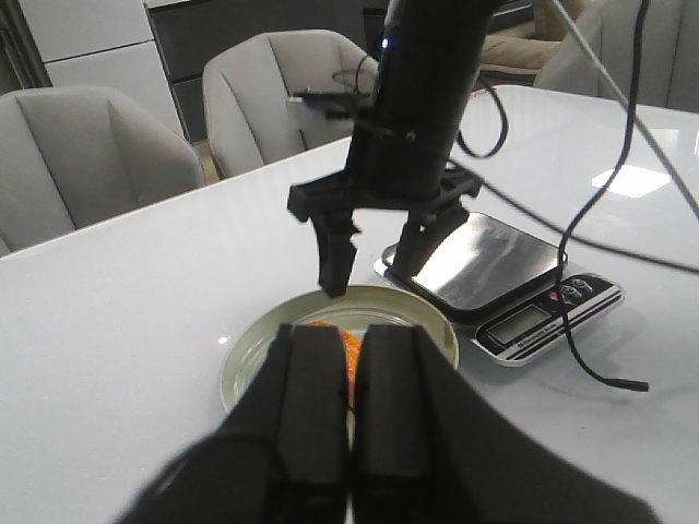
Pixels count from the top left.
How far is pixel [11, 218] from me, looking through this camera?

about 0.996 m

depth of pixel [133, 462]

about 0.417 m

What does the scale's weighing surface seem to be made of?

It seems to be made of shiny metal.

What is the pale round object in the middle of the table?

It is a light green plate.

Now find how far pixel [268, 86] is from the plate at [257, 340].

about 0.869 m

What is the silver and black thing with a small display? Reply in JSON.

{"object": "digital scale"}

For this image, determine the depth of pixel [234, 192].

about 0.864 m

